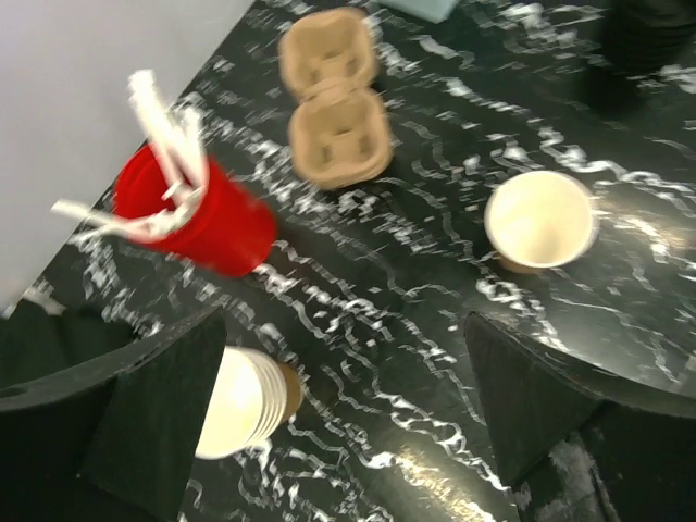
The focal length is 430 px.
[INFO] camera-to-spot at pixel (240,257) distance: 19.1 inches
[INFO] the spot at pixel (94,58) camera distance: 19.7 inches
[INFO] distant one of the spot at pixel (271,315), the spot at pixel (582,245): The spot at pixel (271,315)
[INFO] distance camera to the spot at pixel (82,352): 19.2 inches
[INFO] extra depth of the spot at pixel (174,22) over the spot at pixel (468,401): 4.6 inches
